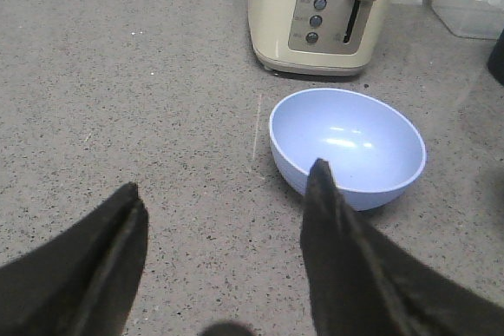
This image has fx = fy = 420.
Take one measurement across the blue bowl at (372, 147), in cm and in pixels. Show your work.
Real size ≈ 12.7 cm
Edge pixels: (270, 125), (421, 170)
Size in pixels = √((421 − 270)² + (170 − 125)²) = 158 px
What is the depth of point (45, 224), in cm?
33.7
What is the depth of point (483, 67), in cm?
58.9
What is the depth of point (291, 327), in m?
0.29
